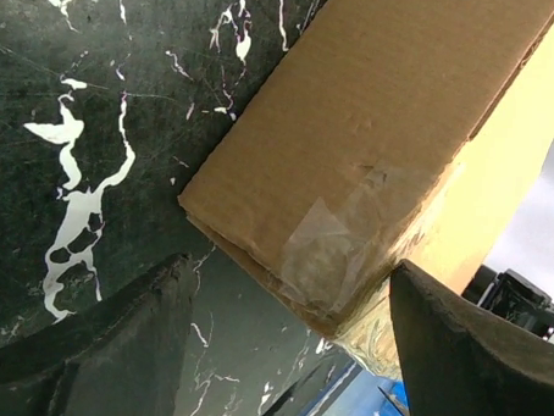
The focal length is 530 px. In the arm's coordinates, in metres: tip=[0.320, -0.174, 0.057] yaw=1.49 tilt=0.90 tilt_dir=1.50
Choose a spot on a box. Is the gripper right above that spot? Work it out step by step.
Box: at (370, 171)
Going straight down, the gripper lands at: (289, 264)
Error right in the picture ~ 0.027 m
Error up in the picture ~ 0.020 m
Picture right, in the arm's axes = (cos(yaw), sin(yaw)) = (cos(1.49), sin(1.49)) = (0.081, 0.997)
Picture up, in the arm's axes = (-sin(yaw), cos(yaw)) = (-0.997, 0.081)
Move = error right * picture right + error up * picture up = 0.027 * (0.081, 0.997) + 0.020 * (-0.997, 0.081) = (-0.018, 0.029) m
Goal = tip + move = (0.320, -0.174) + (-0.018, 0.029) = (0.302, -0.145) m
Length of the move = sqrt((-0.018)**2 + 0.029**2) = 0.034 m
Lined up (within 0.02 m)? 0.034 >= 0.02, so no
